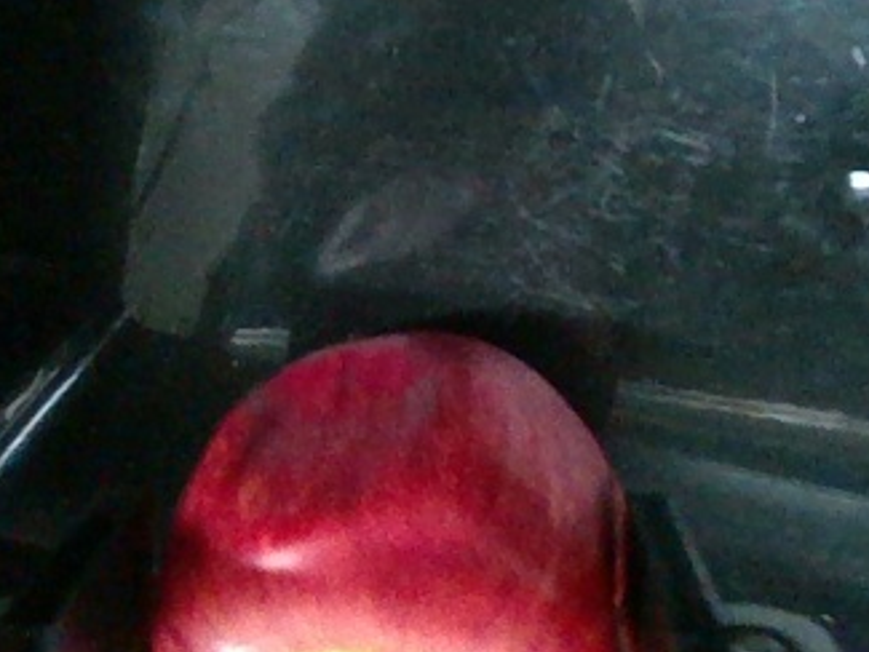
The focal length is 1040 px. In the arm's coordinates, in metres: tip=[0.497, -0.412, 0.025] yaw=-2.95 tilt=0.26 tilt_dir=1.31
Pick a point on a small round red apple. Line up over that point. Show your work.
Small round red apple: pixel (386, 581)
Spot straight below the gripper: (384, 568)
Gap right in the image ~ 0.007 m
Gap up in the image ~ 0.028 m
Image right, in the arm's axes = (cos(yaw), sin(yaw)) = (cos(-2.95), sin(-2.95)) = (-0.982, -0.190)
Image up, in the arm's axes = (-sin(yaw), cos(yaw)) = (0.190, -0.982)
Move = gap right * image right + gap up * image up = 0.007 * (-0.982, -0.190) + 0.028 * (0.190, -0.982) = (-0.002, -0.029) m
Goal = tip + move = (0.497, -0.412) + (-0.002, -0.029) = (0.495, -0.441) m
Length of the move = sqrt((-0.002)**2 + (-0.029)**2) = 0.029 m
Lined up already (within 0.02 m)? 0.029 >= 0.02, so no
